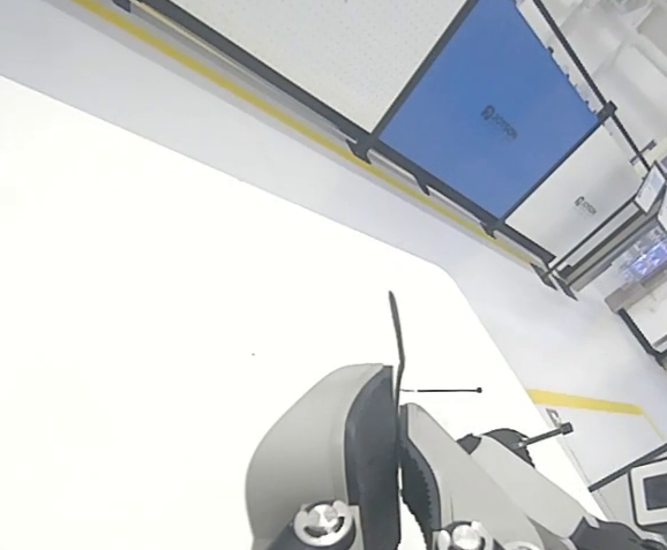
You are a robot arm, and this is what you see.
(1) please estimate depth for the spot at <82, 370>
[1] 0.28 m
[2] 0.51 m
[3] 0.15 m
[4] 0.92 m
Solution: [1]
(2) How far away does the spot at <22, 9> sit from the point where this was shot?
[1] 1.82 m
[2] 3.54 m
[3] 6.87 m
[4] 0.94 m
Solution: [1]
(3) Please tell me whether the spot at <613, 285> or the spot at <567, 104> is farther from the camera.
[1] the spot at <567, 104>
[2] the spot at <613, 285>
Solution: [2]
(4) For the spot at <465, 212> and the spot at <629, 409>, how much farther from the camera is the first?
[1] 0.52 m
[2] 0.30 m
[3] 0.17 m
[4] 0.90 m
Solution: [1]
